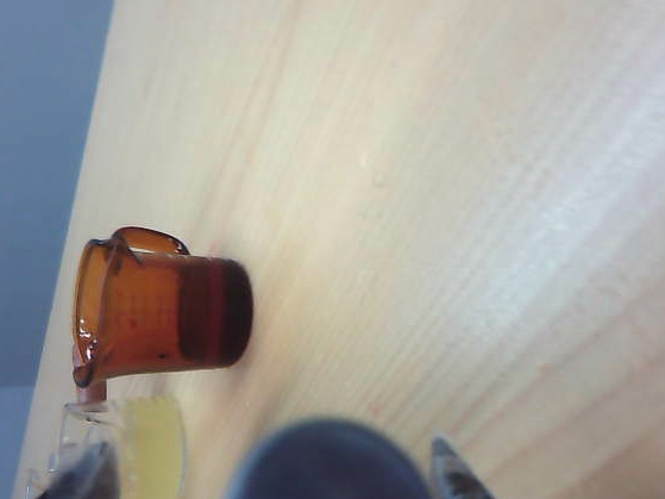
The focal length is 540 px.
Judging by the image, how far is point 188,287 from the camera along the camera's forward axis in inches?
8.70

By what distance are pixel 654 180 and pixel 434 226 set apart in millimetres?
56

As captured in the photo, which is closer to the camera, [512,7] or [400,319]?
[512,7]

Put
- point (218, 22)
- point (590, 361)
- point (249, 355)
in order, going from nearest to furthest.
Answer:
1. point (590, 361)
2. point (249, 355)
3. point (218, 22)

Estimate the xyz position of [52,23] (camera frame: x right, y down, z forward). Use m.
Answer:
(-0.762, -0.616, 1.458)

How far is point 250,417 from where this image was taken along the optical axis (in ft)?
0.747

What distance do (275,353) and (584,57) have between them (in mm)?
149

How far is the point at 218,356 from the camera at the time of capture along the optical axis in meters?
0.233

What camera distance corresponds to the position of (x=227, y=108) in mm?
273

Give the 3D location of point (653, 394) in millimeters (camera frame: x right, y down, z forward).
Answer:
(57, 26, 98)

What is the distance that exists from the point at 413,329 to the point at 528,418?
1.57 inches

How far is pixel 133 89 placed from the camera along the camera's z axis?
1.446 ft

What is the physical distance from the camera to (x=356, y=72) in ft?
0.591

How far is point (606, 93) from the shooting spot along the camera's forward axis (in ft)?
0.355

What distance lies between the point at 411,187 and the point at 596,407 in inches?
2.91

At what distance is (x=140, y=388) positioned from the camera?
1.195ft

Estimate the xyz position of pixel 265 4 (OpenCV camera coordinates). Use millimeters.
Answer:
(-30, -111, 243)

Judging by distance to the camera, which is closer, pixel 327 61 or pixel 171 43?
pixel 327 61

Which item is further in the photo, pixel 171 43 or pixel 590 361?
pixel 171 43

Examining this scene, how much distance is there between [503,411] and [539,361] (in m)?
0.015

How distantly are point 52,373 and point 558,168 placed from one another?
729 millimetres

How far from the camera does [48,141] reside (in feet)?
5.479

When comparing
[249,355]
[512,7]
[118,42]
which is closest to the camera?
[512,7]
